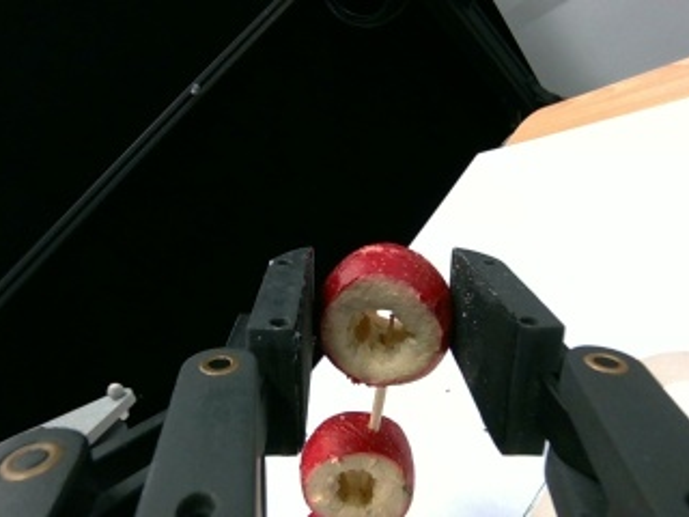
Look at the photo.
### Compared with pixel (x=526, y=263), is the skewer at (x=377, y=408) farther from the camera? Write 1 for yes and 0 for no.
0

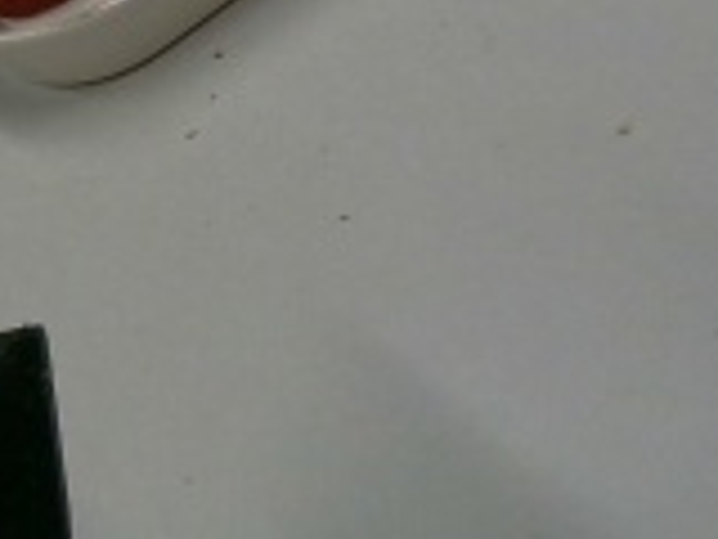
### Compared with the white desk at (x=661, y=240), is pixel (x=114, y=141) farther from the camera? Write 1 for yes and 0 for no.
1

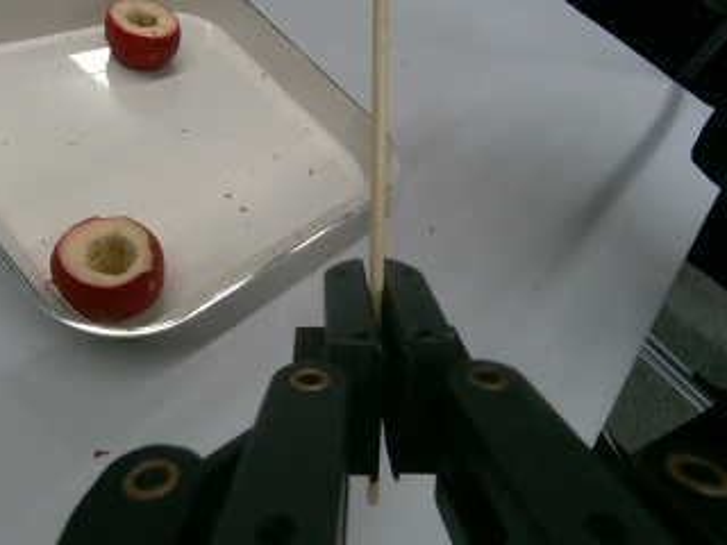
### Compared with pixel (x=448, y=371), is pixel (x=35, y=80) farther from the camera? Write 1 for yes and 0 for no.
1

